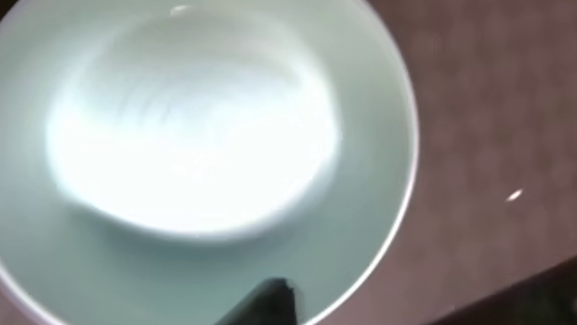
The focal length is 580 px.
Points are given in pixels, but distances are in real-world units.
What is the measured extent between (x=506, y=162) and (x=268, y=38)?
11.3 cm

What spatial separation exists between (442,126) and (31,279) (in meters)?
0.148

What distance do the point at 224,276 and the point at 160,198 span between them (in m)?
0.034

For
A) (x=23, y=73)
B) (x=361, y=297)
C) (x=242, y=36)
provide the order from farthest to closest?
1. (x=361, y=297)
2. (x=242, y=36)
3. (x=23, y=73)

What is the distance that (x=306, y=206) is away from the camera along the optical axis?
8.36 inches

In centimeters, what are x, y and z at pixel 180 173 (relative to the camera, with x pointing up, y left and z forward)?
(-0.3, 3.5, 20.7)

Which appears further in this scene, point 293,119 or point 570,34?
point 570,34

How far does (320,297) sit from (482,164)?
0.316 feet

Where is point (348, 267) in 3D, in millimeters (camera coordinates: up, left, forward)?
(-32, -19, 183)

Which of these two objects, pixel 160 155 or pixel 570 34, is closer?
pixel 160 155

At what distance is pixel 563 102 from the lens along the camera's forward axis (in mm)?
239

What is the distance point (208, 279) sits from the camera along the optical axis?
0.202 meters

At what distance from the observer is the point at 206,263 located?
8.14 inches

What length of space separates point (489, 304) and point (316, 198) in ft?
0.308

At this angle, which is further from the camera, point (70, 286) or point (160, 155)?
point (160, 155)

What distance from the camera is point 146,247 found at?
0.205 meters

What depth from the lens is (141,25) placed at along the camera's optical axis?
19.9 centimetres

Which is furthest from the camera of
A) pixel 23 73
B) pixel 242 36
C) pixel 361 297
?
pixel 361 297

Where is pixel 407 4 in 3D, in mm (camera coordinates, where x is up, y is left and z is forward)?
(62, -46, 219)

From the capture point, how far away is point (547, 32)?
0.764ft

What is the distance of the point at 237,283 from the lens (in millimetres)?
201

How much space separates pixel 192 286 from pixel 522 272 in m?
0.139

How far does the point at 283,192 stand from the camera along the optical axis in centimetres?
21.4
